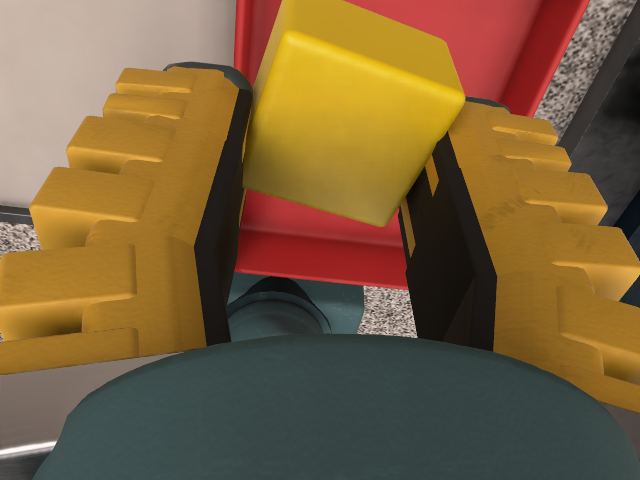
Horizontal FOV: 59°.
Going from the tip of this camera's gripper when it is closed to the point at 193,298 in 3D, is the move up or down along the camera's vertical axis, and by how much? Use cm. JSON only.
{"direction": "down", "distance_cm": 2.1}

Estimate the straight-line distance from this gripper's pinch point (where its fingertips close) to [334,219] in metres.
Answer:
0.607

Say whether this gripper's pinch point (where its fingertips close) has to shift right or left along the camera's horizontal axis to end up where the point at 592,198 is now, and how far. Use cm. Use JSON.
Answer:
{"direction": "right", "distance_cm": 4.3}

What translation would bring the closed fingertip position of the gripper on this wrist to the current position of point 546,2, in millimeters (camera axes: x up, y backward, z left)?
(201, -394, -202)

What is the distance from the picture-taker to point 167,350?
0.064 meters

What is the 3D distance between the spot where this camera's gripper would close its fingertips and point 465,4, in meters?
0.476

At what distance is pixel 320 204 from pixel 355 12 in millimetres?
38

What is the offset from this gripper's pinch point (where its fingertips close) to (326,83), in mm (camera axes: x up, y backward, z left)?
(14, 19, 1)

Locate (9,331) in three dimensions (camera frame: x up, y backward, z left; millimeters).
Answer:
(-11, -67, 37)

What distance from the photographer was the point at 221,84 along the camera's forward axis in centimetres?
10.6

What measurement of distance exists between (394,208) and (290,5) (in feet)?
0.146

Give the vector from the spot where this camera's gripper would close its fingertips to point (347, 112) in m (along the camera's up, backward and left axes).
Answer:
(0.010, 0.015, -0.003)

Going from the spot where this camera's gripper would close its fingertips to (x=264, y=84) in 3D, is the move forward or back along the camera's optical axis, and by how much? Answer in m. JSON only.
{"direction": "back", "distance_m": 0.017}

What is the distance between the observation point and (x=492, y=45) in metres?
0.554

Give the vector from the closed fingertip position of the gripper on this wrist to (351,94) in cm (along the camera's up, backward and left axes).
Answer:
(1.2, 1.8, -0.3)

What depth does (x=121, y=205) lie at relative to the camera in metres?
0.078

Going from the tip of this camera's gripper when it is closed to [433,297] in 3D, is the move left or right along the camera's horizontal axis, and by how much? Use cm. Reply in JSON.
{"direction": "right", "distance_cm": 1.8}

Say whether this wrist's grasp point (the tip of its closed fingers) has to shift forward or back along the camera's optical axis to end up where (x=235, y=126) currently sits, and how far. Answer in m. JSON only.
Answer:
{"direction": "back", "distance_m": 0.017}

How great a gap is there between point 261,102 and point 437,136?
0.033 meters

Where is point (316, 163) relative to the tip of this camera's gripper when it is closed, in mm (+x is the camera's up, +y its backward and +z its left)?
(2, 7, 3)
